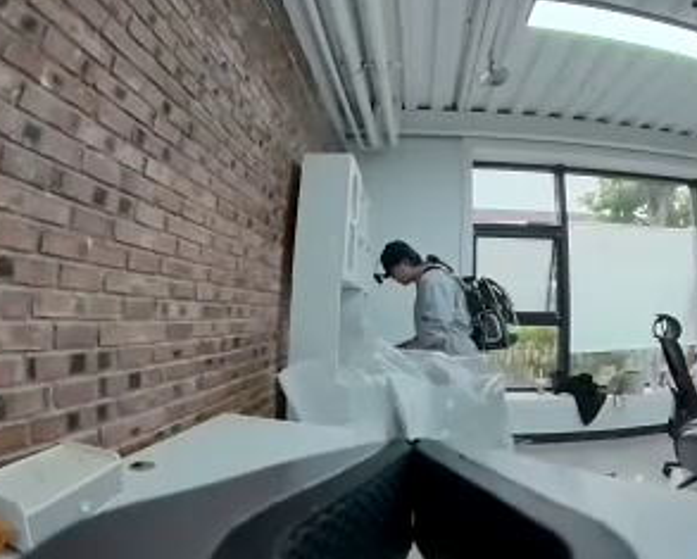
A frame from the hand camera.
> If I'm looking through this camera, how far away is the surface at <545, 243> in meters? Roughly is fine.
About 3.0 meters from the camera.
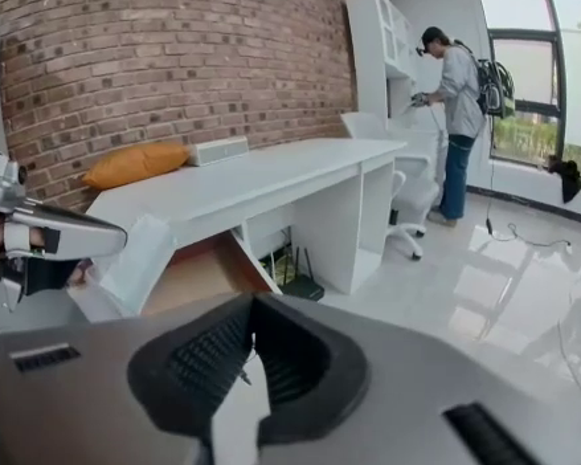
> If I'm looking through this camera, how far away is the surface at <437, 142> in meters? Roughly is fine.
About 1.3 meters from the camera.
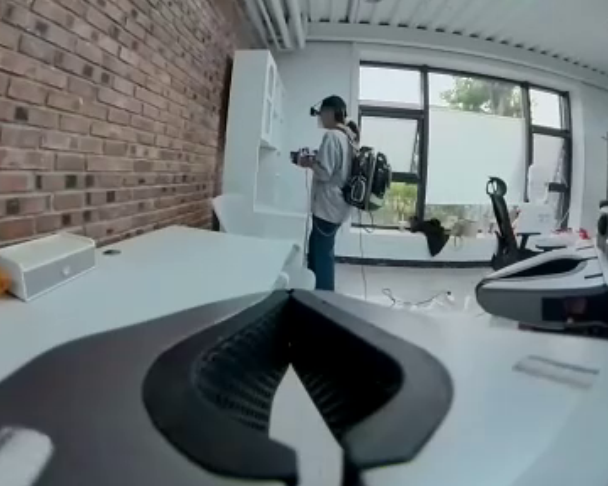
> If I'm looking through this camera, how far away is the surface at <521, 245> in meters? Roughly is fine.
About 2.1 meters from the camera.
